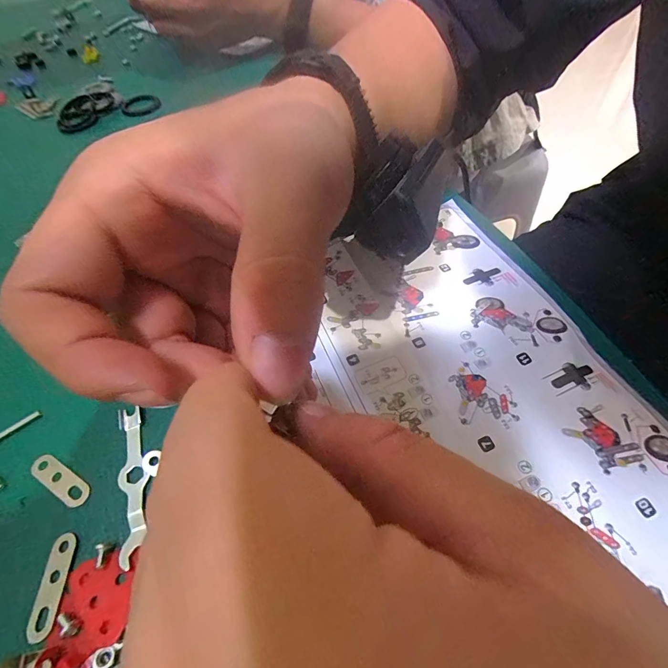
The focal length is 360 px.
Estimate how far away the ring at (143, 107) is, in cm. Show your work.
Endpoints: (121, 112), (160, 99)
Actual size ~ 4.0 cm
Size in pixels = sqrt((160 - 121)**2 + (112 - 99)**2) = 41 px
Distance from the camera = focal length * actual size / size in pixels = 360 * 4.0 / 41 = 35.1 cm
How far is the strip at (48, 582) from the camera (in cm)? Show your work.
Endpoints: (68, 532), (33, 645)
Actual size ~ 4.5 cm
Size in pixels = sqrt((68 - 33)**2 + (645 - 532)**2) = 118 px
Distance from the camera = focal length * actual size / size in pixels = 360 * 4.5 / 118 = 13.7 cm
